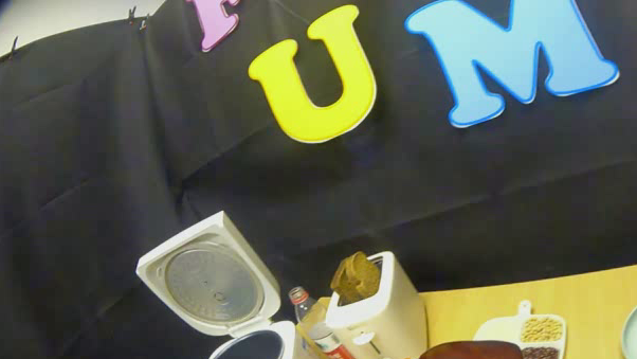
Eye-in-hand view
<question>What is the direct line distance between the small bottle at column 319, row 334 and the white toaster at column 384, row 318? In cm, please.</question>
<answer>It's about 13.1 centimetres.</answer>
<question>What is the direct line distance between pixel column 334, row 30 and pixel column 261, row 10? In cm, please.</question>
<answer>It's about 24.7 centimetres.</answer>
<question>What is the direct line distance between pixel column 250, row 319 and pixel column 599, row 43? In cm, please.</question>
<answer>It's about 88.2 centimetres.</answer>
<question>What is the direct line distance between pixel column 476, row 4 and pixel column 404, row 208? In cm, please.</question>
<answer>It's about 50.7 centimetres.</answer>
